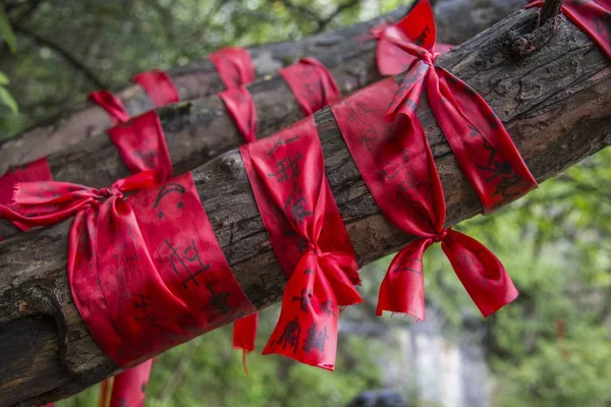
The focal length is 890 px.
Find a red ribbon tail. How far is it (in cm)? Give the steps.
Location: (307, 317)
Edges: (306, 363), (310, 252)
Size in the image = √((310 − 306)² + (363 − 252)²) = 111 px
Actual size ≈ 10.9 cm
Distance from the camera = focal length × actual size ÷ size in the image = 890 × 10.9 ÷ 111 = 87.4 cm
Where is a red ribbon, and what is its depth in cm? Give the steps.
Location: (303, 242)
Edges: (285, 130), (322, 366)
Size in the image = √((322 − 285)² + (366 − 130)²) = 239 px
Actual size ≈ 24.2 cm
Distance from the camera = focal length × actual size ÷ size in the image = 890 × 24.2 ÷ 239 = 90.1 cm
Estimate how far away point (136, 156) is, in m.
1.252
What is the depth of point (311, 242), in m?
0.891
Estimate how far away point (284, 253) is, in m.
0.900
